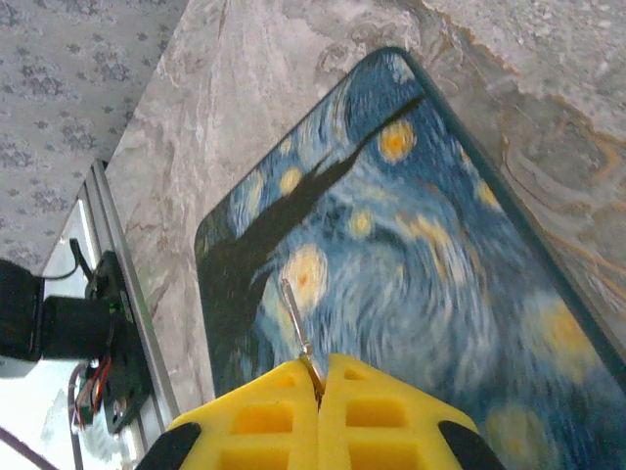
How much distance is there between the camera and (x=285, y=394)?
0.073m

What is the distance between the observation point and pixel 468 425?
0.062 metres

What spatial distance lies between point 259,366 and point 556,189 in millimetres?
136

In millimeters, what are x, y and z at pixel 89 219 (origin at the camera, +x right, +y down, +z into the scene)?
(-320, -22, 539)

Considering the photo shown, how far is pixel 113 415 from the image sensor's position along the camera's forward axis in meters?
0.344

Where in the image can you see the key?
(295, 315)

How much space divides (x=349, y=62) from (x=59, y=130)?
486 mm

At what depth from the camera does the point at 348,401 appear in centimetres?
7.1

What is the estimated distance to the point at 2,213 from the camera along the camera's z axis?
56.7 cm

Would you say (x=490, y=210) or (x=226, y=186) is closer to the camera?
(x=490, y=210)

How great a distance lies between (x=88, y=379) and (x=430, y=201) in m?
0.413

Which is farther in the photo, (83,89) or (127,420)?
(83,89)

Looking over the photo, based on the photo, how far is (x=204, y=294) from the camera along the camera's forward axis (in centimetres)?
17.0

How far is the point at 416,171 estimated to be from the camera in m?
0.111

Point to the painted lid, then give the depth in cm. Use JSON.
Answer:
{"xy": [411, 265], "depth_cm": 10.6}

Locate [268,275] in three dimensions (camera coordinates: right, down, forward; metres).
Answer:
(-0.017, 0.015, 0.145)

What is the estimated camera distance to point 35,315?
1.076ft

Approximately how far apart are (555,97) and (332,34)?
16.4 cm

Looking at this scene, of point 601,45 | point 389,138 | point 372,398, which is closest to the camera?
point 372,398
